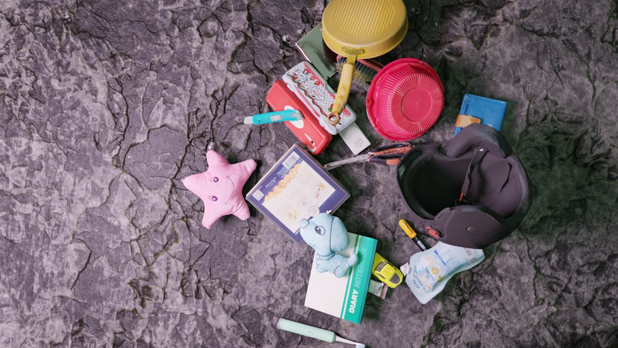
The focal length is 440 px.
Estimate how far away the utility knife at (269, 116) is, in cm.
107.6
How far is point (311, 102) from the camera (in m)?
1.022
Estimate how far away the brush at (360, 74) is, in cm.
104.8
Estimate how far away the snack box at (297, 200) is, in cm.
107.4
